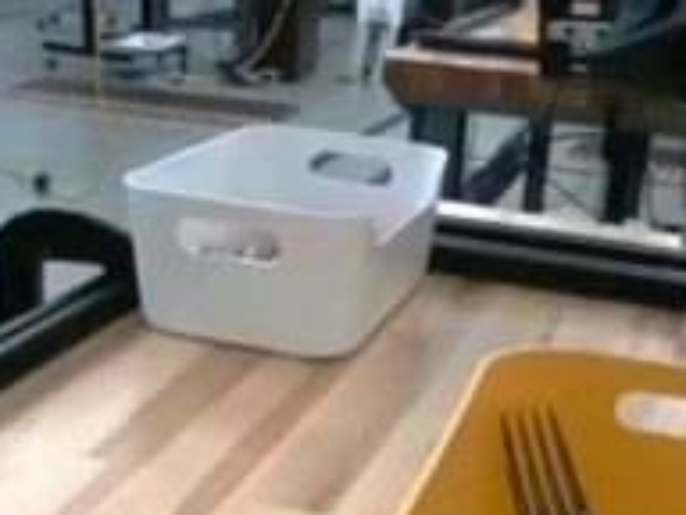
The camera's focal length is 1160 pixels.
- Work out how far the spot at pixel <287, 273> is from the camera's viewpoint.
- roughly 0.599 meters
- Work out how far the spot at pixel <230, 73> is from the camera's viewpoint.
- roughly 5.553 meters
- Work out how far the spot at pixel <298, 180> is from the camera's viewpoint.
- roughly 0.777 meters
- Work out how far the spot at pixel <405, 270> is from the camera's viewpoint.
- roughly 0.691 meters
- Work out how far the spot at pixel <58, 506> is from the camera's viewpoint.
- roughly 0.458 meters
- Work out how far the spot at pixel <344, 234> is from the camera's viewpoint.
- roughly 0.593 meters
